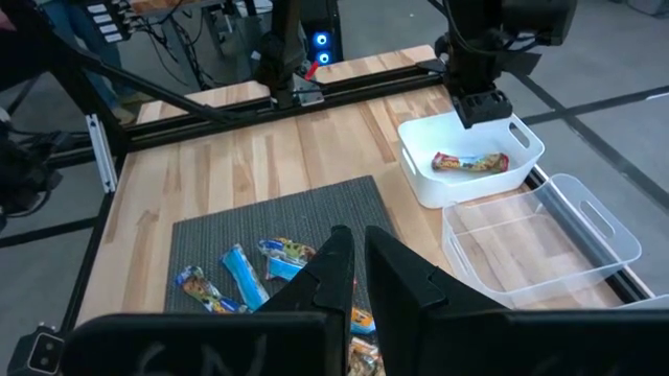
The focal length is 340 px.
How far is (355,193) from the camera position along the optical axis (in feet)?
1.926

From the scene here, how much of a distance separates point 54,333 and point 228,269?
0.761ft

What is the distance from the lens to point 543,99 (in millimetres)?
2039

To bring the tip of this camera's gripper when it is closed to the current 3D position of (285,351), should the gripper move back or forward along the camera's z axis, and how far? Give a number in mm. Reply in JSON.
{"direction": "back", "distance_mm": 75}

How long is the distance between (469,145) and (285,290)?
2.005ft

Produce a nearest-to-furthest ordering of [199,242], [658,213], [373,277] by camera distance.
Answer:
[373,277] < [199,242] < [658,213]

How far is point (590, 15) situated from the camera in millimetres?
2672

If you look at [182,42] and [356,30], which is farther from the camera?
[356,30]

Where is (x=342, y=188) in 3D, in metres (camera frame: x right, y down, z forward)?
(0.018, 0.005, 0.598)

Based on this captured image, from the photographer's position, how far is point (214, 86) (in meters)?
1.846

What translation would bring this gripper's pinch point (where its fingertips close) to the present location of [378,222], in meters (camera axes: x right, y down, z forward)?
(0.064, 0.041, 0.432)

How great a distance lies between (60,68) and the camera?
1.886 feet

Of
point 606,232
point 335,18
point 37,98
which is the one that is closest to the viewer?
point 606,232

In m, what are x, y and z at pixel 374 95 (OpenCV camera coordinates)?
(0.095, -0.202, 0.763)

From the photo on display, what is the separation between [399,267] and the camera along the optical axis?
7.5cm

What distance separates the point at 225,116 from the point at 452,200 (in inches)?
19.27

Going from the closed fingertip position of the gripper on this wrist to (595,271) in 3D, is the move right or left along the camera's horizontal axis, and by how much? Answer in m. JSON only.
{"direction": "right", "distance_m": 0.293}

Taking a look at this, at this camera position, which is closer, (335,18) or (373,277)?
(373,277)

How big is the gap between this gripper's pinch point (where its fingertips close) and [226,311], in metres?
0.397

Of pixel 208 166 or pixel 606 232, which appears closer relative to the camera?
pixel 606 232

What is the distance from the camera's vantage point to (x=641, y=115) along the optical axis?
1.858m

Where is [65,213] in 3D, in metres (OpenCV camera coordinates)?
(-1.421, 0.150, 1.791)

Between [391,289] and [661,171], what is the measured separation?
2.167 m

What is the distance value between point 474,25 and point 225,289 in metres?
0.475

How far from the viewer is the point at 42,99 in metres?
2.593

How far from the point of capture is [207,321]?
0.034 m

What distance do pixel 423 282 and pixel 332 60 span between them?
2.206 meters
